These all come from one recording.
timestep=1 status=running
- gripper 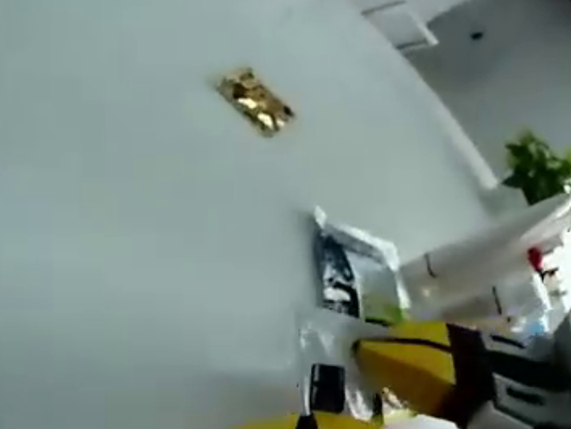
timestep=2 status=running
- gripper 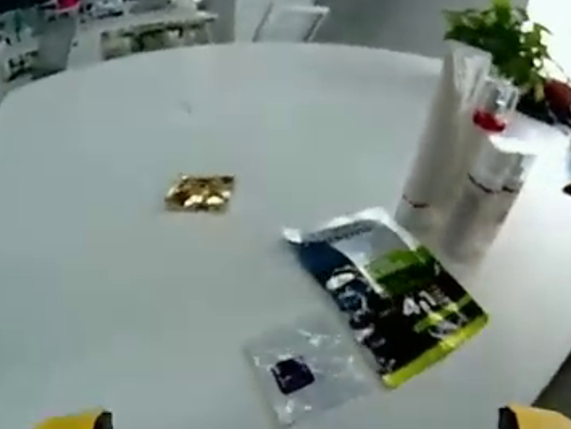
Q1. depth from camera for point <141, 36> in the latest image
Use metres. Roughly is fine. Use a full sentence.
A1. Point <141, 36> in the latest image appears at a camera distance of 3.30 meters.

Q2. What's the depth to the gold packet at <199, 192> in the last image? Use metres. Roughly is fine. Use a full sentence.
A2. The image puts the gold packet at <199, 192> in the last image at a depth of 0.34 meters.

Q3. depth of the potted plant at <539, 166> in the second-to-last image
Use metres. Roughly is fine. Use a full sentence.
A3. Seen from the camera, the potted plant at <539, 166> in the second-to-last image lies at a depth of 0.84 meters.

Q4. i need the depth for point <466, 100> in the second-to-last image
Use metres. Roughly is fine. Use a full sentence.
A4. Looking through the camera, point <466, 100> in the second-to-last image is about 2.49 meters away.

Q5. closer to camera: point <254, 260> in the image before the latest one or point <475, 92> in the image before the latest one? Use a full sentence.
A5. Of point <254, 260> in the image before the latest one and point <475, 92> in the image before the latest one, the lower depth value goes to point <254, 260> in the image before the latest one.

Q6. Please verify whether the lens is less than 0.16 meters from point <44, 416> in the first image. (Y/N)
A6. Y

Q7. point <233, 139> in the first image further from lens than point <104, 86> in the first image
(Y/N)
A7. Y

